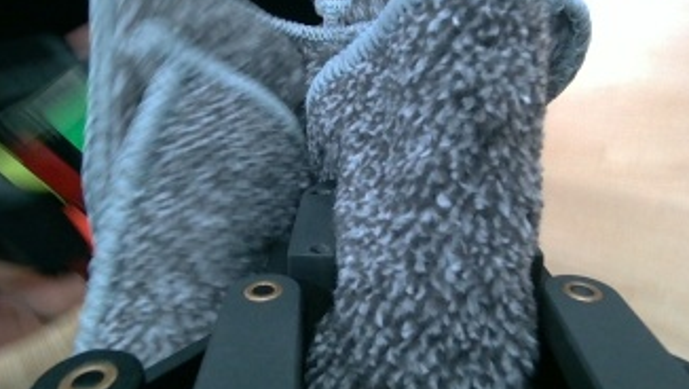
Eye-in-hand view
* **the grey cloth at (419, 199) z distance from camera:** 7 cm
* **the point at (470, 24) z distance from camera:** 7 cm
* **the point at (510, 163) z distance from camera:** 7 cm
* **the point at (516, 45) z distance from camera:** 7 cm
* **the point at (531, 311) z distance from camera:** 7 cm
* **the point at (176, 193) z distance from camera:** 10 cm
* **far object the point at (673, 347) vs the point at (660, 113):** the point at (660, 113)
